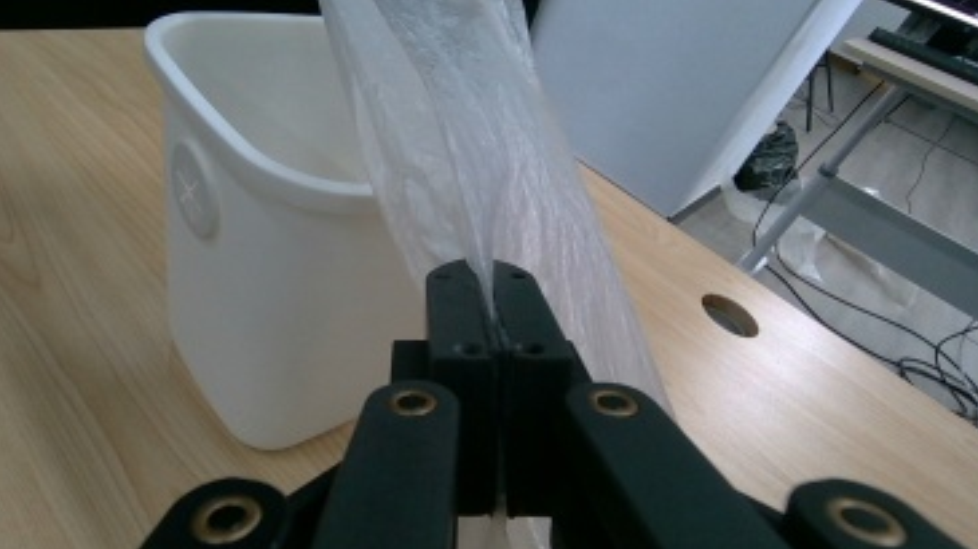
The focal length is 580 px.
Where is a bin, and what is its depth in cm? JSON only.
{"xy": [247, 317], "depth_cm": 20.8}
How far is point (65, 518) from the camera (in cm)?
22.2
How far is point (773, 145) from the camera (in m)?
2.299
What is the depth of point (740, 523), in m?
0.051
